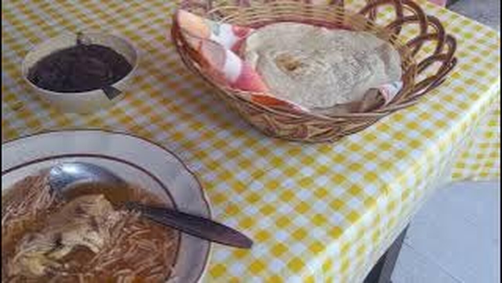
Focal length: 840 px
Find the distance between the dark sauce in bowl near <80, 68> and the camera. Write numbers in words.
Eighty-seven centimetres
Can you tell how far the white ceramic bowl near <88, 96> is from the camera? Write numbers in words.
Eighty-six centimetres
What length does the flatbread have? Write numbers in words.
Seventeen centimetres
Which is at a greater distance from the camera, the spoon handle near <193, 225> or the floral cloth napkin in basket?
The floral cloth napkin in basket
